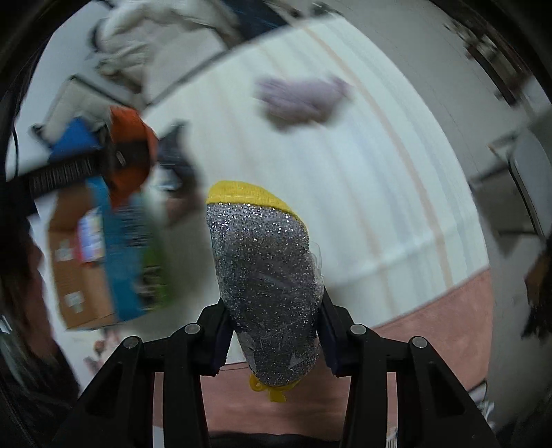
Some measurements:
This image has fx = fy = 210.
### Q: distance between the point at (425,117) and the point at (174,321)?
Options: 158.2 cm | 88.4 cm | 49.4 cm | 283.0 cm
49.4 cm

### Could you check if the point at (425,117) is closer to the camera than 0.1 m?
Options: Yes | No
No

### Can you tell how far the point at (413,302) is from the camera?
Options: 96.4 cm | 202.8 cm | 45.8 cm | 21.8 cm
21.8 cm

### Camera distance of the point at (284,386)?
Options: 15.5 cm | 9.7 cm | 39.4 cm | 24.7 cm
9.7 cm

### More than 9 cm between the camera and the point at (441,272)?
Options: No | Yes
Yes

